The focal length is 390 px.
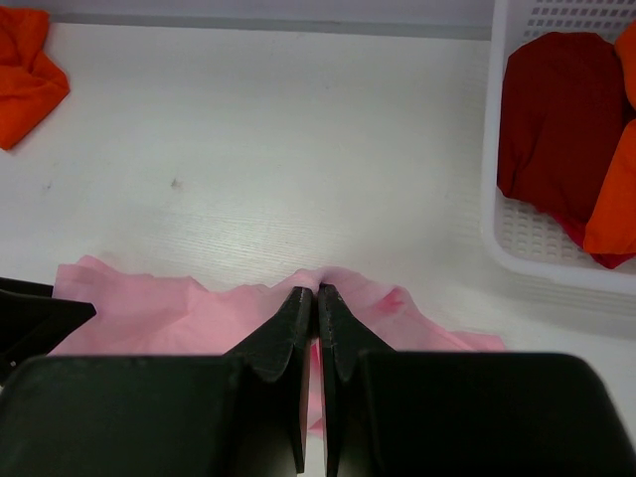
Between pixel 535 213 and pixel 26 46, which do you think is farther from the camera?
pixel 26 46

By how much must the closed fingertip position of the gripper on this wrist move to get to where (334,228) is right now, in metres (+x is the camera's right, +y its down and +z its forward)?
(0.024, -0.031, 0.326)

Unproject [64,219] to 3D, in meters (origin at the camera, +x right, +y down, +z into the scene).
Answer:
(-0.343, -0.024, 0.530)

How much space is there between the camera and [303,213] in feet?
1.593

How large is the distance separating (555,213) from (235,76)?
44.7 centimetres

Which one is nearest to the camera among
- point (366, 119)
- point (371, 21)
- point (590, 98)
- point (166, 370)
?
point (166, 370)

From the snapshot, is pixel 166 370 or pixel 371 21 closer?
pixel 166 370

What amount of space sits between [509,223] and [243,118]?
0.362 metres

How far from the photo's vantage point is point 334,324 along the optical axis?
98 millimetres

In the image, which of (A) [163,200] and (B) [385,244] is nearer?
(B) [385,244]

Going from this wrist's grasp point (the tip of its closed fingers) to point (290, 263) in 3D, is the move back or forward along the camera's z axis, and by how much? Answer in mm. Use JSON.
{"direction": "forward", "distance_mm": 320}

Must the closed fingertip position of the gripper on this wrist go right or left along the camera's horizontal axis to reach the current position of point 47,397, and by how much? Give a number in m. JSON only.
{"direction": "left", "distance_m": 0.022}

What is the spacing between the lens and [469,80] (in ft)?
1.660

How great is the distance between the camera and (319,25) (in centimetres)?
57.0

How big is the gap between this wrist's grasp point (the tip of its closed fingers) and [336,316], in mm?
45

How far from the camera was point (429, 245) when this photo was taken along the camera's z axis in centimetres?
45.3

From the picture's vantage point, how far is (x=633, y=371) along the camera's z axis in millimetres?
388

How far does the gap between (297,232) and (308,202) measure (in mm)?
41

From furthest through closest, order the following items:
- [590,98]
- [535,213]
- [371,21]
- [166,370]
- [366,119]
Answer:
1. [371,21]
2. [366,119]
3. [535,213]
4. [590,98]
5. [166,370]

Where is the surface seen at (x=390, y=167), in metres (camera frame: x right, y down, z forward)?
(0.094, -0.086, 0.487)

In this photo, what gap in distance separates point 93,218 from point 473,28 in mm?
578

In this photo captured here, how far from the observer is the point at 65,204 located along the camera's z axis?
1.763ft

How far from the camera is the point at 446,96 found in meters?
0.504

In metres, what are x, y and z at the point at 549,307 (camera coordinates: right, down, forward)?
(0.251, 0.076, 0.416)

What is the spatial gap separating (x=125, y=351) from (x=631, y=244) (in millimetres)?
539

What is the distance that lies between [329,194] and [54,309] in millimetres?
309

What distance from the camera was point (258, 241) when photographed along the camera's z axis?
1.583 feet
